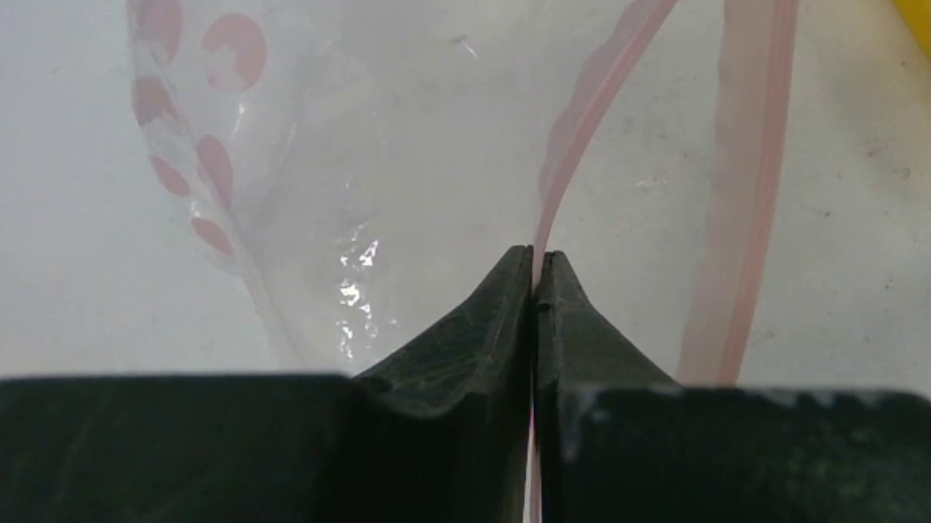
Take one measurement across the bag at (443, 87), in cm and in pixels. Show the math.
Real size ≈ 39.7 cm
Edges: (134, 79), (785, 96)
Size in pixels = √((785 - 134)² + (96 - 79)²) = 651 px
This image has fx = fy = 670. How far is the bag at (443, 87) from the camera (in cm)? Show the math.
Distance = focal length × real size / size in pixels = 670 × 39.7 / 651 = 40.9 cm
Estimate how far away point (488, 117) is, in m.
0.380
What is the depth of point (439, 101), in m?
0.385
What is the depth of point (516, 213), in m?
0.370
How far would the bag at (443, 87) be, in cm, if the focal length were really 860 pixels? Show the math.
Distance = focal length × real size / size in pixels = 860 × 39.7 / 651 = 52.4 cm
